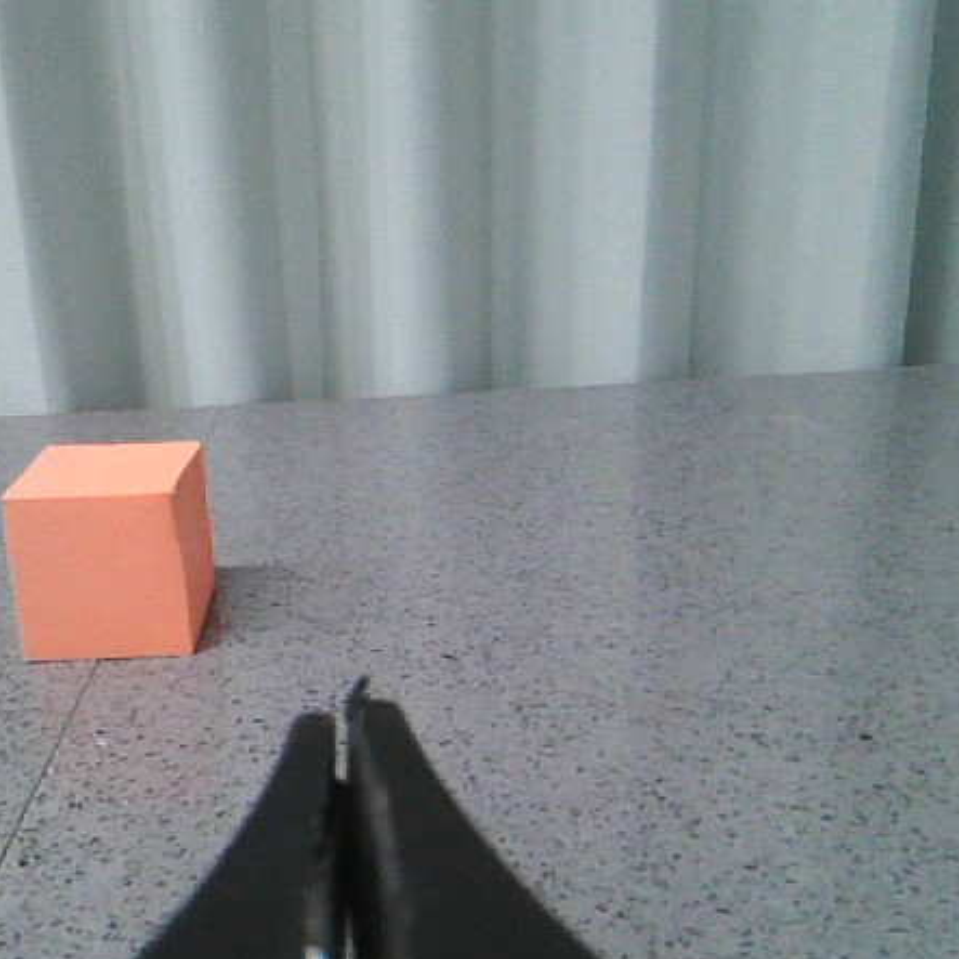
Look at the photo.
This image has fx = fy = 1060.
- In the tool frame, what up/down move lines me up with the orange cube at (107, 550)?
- 75 millimetres down
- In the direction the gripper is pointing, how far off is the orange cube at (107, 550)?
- around 237 millimetres
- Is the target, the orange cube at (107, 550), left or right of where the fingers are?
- left
